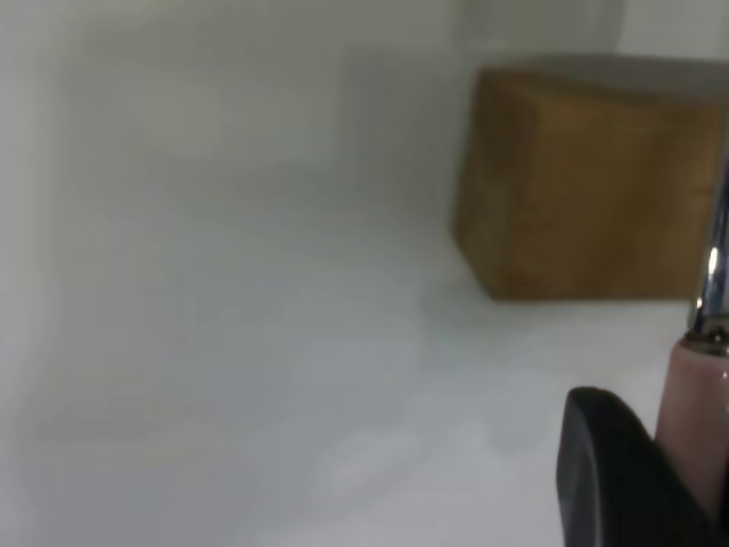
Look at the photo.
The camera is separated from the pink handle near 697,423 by 9.7 centimeters.
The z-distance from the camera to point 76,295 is 13.8 centimeters.
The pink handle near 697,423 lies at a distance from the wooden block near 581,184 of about 4.1 centimeters.
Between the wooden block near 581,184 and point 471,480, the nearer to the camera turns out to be the wooden block near 581,184.
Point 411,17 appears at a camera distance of 12.4 centimeters.
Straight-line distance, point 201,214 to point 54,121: 3.0 centimeters.
